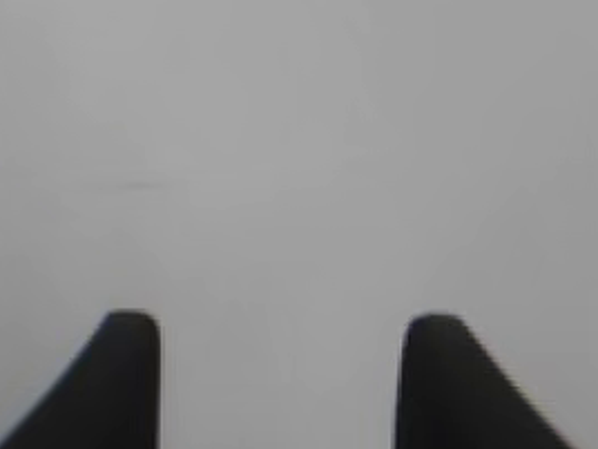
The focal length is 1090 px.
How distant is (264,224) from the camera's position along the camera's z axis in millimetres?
387

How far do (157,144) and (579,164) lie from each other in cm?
15.7

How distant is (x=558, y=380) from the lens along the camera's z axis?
1.200 feet

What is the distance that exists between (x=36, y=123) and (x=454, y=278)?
0.16 meters

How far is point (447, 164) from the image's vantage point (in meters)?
0.41

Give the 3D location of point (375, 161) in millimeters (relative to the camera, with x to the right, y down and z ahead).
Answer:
(28, -23, 406)

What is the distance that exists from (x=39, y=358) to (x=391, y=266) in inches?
4.74

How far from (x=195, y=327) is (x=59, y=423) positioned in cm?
27.0

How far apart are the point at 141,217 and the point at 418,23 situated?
145mm

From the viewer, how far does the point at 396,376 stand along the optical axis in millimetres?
361

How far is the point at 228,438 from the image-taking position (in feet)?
1.14

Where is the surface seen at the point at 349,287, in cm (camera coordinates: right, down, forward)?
(1.7, 2.1, 37.7)

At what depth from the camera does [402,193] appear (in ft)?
1.31

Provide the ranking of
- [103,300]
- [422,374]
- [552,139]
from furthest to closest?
[552,139] > [103,300] > [422,374]

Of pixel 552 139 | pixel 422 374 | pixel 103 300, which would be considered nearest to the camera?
pixel 422 374

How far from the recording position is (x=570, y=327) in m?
0.38

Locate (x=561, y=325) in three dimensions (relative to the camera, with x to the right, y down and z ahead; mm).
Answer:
(87, 33, 377)

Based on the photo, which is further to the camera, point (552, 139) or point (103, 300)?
point (552, 139)

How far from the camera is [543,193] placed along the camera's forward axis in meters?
0.41

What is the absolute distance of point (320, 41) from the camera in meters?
0.44

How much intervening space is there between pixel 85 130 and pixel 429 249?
0.13 metres

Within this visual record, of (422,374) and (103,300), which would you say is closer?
(422,374)
